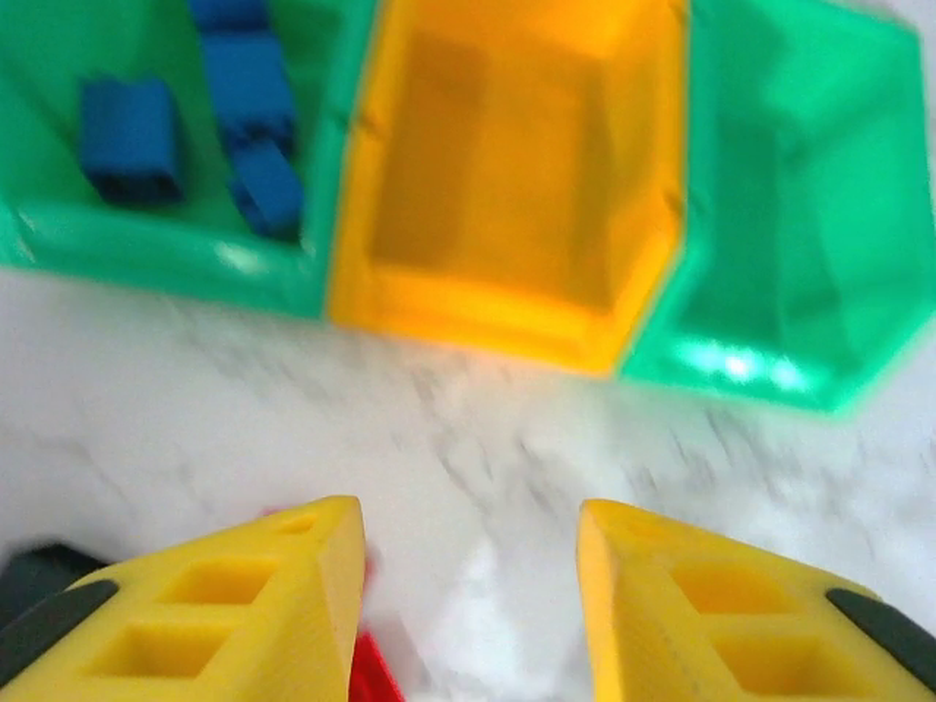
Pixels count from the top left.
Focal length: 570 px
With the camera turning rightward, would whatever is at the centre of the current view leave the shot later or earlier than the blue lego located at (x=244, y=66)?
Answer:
later
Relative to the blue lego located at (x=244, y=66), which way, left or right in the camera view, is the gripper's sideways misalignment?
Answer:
right
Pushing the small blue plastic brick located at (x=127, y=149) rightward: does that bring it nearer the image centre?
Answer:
yes
